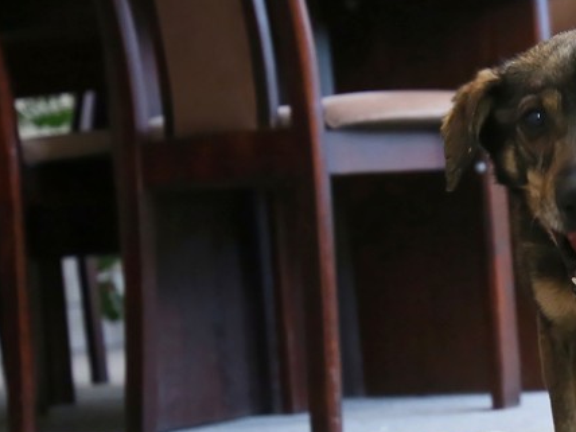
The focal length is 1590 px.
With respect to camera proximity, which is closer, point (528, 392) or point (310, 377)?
point (310, 377)

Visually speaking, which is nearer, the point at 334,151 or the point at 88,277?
the point at 334,151

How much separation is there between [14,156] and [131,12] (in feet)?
1.08

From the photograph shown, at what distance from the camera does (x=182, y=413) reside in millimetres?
2940

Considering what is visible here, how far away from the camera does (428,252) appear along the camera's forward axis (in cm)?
323

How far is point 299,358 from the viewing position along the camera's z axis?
311cm

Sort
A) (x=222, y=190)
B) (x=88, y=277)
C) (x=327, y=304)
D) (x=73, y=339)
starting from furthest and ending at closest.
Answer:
1. (x=73, y=339)
2. (x=88, y=277)
3. (x=222, y=190)
4. (x=327, y=304)

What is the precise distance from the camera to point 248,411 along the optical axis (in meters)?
3.12

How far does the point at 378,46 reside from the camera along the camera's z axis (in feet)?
10.7

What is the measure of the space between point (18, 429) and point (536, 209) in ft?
5.35

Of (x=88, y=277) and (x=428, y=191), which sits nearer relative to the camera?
(x=428, y=191)

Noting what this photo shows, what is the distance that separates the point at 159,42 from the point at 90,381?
75.6 inches

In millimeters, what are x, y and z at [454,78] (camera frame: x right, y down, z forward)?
(334, -276, 3185)

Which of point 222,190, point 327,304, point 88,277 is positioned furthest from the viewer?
point 88,277

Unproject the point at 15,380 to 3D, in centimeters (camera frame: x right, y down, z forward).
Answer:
(-47, 29, 287)

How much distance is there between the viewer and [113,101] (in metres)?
2.76

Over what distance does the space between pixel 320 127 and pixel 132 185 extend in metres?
0.38

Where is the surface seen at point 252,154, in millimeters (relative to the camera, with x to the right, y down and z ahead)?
(-57, -101, 2603)

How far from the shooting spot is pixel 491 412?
2795 millimetres

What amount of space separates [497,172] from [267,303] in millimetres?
1634

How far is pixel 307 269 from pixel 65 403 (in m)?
1.38

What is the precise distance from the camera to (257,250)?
3.14 metres

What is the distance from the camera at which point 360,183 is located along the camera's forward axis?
3267mm
